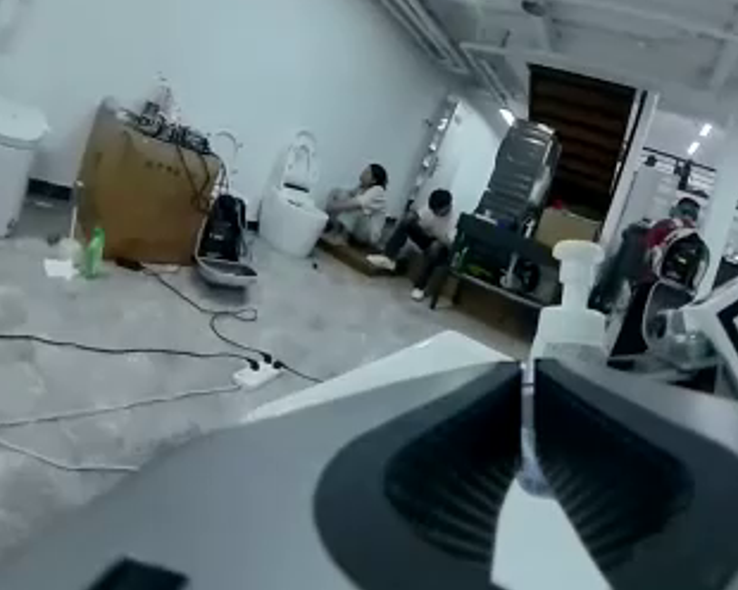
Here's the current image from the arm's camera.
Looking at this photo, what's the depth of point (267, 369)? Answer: approximately 162.4 centimetres
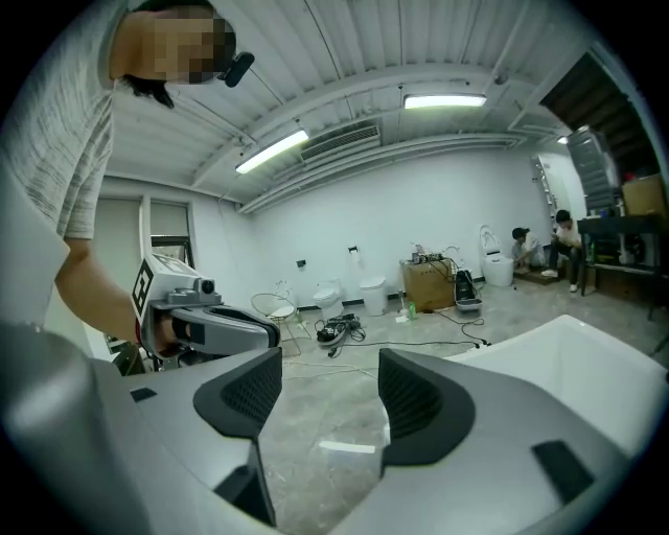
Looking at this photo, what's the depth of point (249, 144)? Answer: approximately 177.2 centimetres
